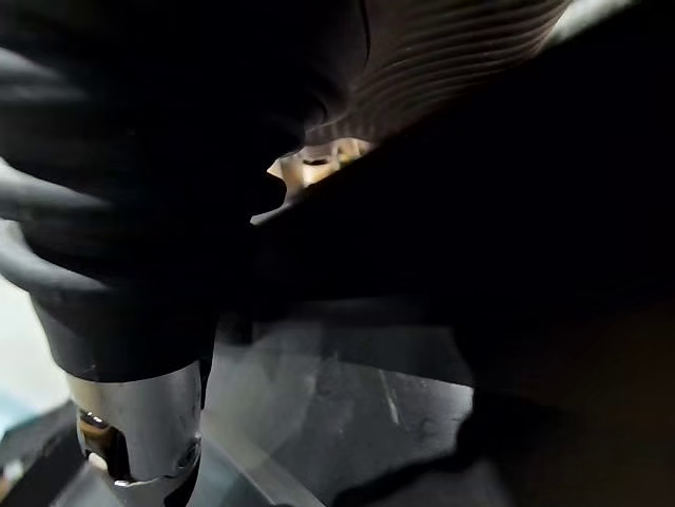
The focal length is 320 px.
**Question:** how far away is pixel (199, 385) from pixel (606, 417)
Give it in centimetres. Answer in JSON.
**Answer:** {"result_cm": 10}

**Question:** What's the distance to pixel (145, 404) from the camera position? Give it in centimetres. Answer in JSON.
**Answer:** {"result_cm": 7}

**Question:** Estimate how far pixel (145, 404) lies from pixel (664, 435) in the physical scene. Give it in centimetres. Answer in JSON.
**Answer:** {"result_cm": 11}

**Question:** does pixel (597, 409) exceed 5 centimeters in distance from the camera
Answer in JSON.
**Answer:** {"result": true}

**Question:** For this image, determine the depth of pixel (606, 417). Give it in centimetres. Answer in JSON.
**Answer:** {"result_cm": 7}

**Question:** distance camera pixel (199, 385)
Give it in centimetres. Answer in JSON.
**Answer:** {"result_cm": 8}

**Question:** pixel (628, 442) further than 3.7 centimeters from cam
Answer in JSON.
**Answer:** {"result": true}

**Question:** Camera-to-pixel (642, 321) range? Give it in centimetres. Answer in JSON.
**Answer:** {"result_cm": 8}

